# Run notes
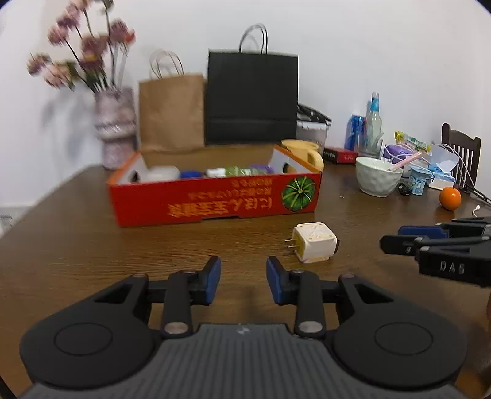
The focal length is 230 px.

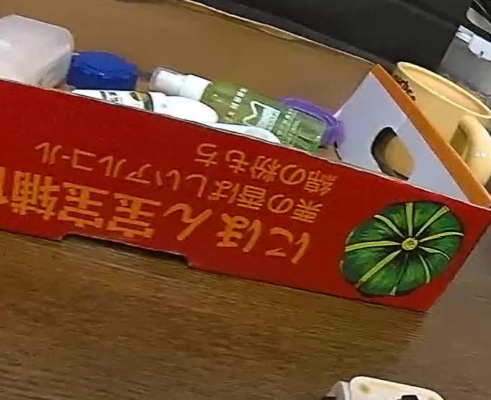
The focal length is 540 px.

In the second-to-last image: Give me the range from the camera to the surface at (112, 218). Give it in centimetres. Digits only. 34.0
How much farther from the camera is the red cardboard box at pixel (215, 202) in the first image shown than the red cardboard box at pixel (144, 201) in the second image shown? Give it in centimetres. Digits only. 11.0
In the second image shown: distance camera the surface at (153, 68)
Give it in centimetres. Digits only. 41.8
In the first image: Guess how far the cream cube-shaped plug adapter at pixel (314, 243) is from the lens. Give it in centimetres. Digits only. 24.8
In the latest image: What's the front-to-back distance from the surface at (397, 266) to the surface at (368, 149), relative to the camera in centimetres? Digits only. 12.9
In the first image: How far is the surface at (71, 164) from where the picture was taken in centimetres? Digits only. 67.2
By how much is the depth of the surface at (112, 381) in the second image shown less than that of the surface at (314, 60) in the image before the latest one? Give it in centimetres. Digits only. 46.0
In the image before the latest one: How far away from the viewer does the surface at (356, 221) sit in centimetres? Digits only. 35.2
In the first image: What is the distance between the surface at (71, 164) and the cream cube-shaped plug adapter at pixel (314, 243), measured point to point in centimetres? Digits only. 86.5
